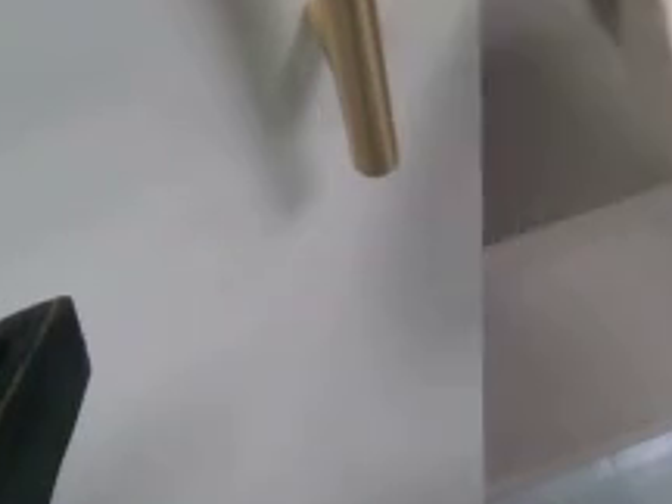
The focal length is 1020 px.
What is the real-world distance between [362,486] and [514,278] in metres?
0.231

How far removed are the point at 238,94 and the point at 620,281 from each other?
1.600 feet

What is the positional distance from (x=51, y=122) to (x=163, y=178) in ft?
0.123

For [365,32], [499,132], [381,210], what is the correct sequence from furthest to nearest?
[499,132] > [381,210] > [365,32]

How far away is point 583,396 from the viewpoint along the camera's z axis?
0.651m

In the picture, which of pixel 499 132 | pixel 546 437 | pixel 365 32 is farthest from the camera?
pixel 546 437

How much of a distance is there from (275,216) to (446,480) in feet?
0.999

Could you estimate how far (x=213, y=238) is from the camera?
11.82 inches

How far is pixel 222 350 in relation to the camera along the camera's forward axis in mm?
355

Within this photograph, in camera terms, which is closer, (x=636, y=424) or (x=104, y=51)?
(x=104, y=51)

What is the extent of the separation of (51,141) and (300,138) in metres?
0.065

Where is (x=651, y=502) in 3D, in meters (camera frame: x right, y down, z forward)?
(0.235, 0.186, 0.728)

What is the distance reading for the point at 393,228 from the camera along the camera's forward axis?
33.0cm

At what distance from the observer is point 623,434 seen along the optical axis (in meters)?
0.639

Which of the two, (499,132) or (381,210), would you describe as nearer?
(381,210)

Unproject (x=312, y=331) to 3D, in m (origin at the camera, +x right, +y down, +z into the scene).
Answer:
(-0.009, 0.029, 0.367)

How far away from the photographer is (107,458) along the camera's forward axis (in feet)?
1.292

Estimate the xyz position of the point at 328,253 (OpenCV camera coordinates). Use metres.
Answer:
(-0.003, 0.001, 0.328)

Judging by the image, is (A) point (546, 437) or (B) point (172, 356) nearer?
(B) point (172, 356)

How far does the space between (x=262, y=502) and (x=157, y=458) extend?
0.095 m

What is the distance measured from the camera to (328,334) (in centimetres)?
37.4

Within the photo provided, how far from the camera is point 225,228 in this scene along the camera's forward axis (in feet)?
0.979

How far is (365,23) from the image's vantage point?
0.711 feet
